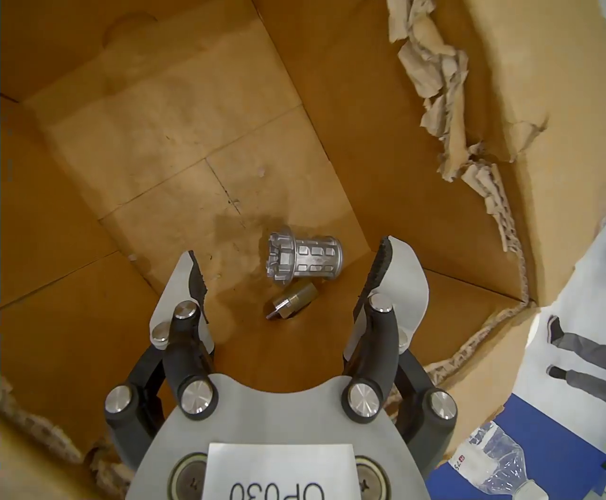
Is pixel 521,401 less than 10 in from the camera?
no

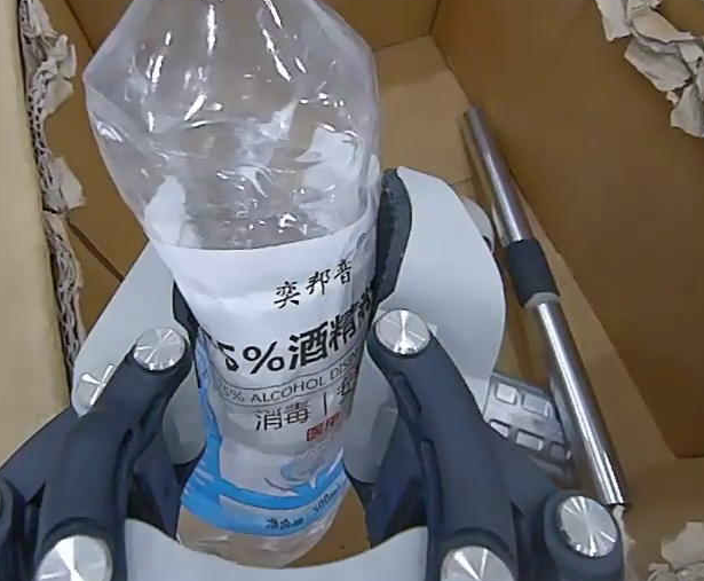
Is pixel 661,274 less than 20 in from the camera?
yes

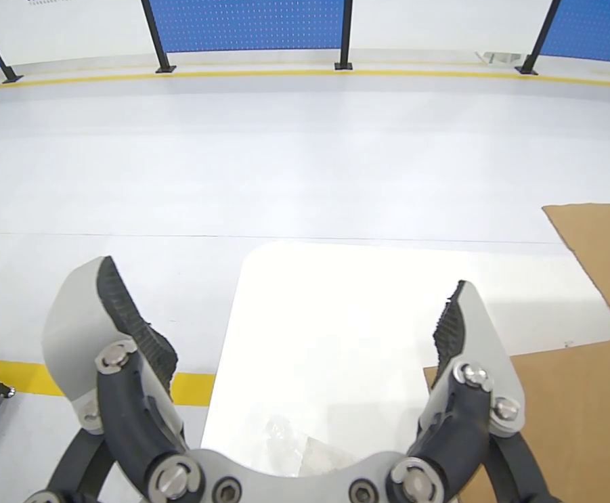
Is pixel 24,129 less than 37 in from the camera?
no

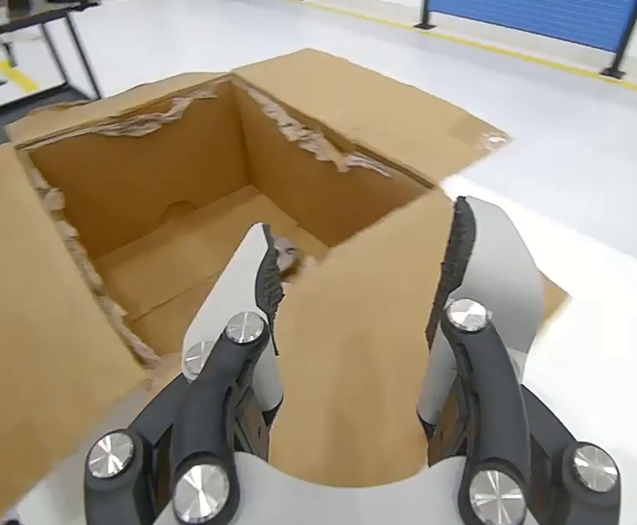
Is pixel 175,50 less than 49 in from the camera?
no

